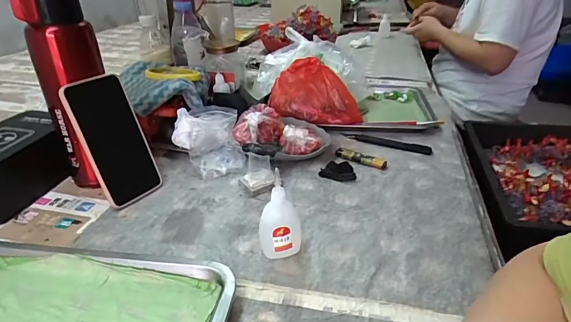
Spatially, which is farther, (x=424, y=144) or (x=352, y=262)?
(x=424, y=144)

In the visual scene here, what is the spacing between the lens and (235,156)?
571mm

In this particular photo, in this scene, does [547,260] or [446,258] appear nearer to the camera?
[547,260]

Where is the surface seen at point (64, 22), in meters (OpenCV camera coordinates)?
(-0.266, -0.166, 0.457)

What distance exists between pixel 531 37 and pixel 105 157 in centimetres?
107.3

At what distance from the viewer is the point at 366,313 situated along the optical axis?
351 mm

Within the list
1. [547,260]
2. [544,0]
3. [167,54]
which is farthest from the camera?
[544,0]

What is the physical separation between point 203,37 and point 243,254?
50.5cm

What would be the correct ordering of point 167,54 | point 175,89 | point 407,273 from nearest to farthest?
point 407,273 < point 175,89 < point 167,54

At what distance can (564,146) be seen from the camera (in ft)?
2.94

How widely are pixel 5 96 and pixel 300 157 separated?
0.69 metres

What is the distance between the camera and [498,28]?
0.98 m

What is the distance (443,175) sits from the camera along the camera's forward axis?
1.792 ft

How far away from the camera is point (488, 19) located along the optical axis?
970 millimetres

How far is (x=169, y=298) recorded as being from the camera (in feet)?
1.20

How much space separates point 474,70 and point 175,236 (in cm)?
92.5

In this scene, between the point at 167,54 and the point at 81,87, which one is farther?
the point at 167,54

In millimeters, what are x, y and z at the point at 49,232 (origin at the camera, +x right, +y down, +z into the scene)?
(-283, 86, 456)

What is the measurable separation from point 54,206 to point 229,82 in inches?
14.74

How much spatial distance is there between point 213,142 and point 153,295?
0.26 meters

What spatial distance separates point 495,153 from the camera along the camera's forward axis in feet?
3.15

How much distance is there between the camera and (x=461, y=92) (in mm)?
1105

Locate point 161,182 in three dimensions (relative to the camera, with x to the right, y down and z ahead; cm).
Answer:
(-17.5, 3.0, 53.6)
